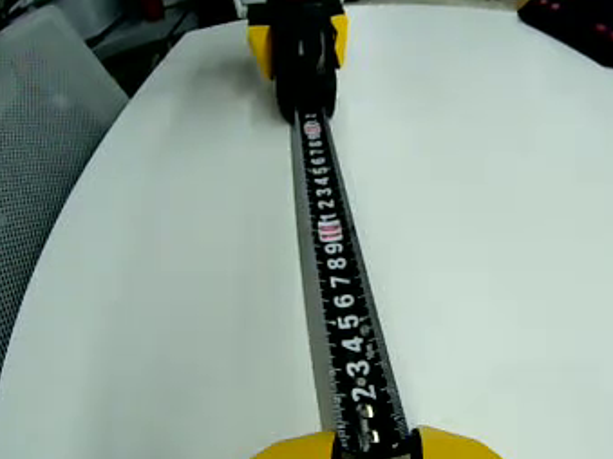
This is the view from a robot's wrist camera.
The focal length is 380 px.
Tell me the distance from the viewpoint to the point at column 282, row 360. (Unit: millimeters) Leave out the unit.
148
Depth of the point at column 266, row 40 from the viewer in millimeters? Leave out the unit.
289
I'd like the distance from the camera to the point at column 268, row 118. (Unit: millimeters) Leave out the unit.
283
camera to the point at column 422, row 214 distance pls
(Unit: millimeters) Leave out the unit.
193
